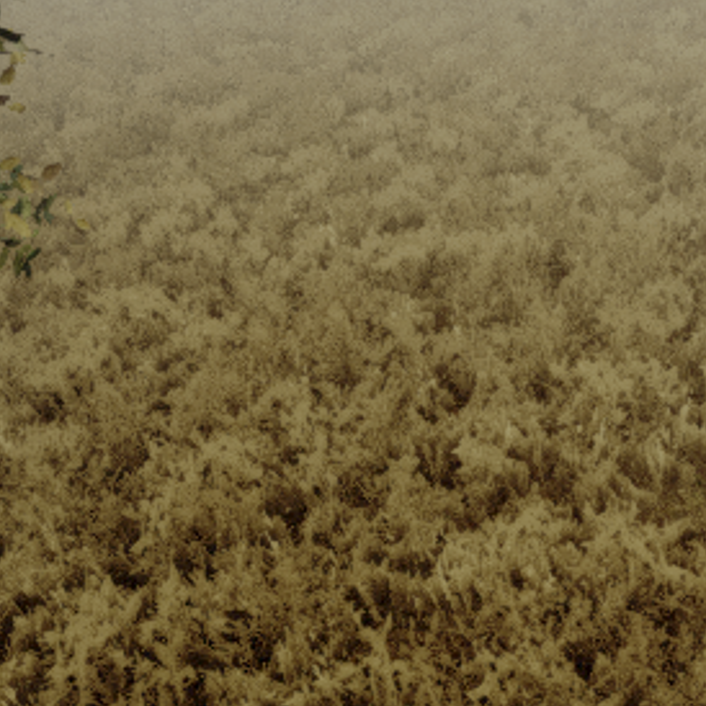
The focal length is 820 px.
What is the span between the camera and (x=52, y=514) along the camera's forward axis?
5764 millimetres

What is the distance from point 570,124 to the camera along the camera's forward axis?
8.79 metres

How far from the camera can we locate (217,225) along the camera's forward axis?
870 centimetres

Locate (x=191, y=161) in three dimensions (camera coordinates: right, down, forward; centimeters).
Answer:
(-198, -242, 1005)

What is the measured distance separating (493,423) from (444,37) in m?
8.31

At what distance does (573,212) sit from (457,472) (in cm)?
324

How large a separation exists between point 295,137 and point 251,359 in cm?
405

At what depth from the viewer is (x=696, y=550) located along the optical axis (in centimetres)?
501

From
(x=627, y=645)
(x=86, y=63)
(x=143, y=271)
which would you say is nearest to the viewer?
(x=627, y=645)

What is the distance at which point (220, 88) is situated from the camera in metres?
11.7

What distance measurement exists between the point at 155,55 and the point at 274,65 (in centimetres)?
239

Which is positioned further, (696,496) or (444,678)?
(696,496)

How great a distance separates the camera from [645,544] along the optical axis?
4.98 metres

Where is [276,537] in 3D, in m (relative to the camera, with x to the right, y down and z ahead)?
(-0.47, 1.11, 5.70)

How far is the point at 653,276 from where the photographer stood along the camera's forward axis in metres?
6.89

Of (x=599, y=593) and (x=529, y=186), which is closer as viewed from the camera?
(x=599, y=593)

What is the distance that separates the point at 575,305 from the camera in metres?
6.89

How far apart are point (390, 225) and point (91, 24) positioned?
1021 cm

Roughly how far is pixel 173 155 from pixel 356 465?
559 cm

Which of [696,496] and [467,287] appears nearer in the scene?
[696,496]

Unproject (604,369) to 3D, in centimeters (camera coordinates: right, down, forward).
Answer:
(172, 8, 567)

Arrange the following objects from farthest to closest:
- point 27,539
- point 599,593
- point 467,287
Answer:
point 467,287
point 27,539
point 599,593

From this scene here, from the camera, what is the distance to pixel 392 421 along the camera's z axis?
6.23 meters
